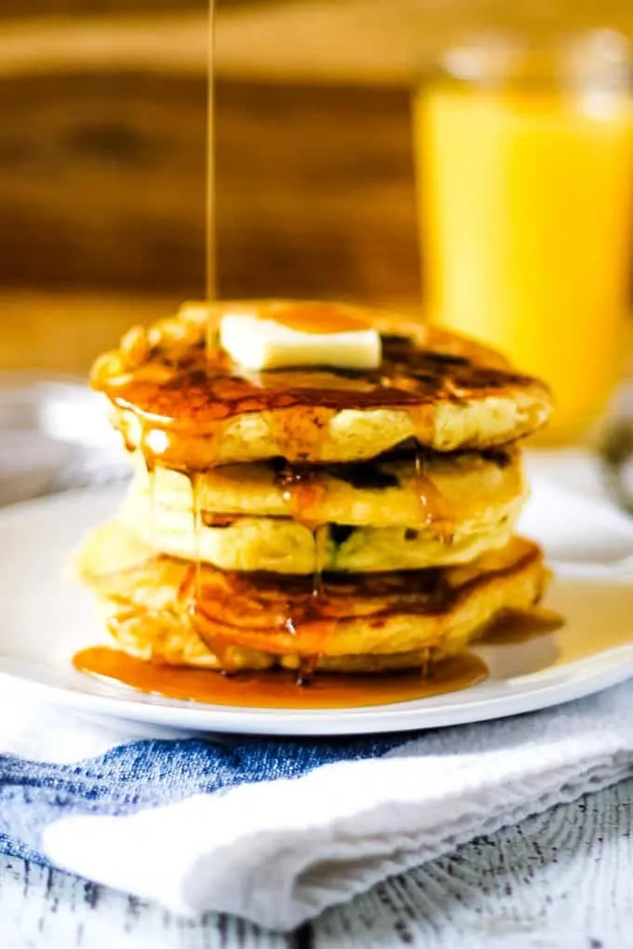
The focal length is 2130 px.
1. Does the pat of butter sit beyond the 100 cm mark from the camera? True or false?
false
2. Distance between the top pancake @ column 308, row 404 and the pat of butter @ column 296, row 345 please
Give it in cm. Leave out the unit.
3.4
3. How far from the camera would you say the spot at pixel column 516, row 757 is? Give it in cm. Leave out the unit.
44.0
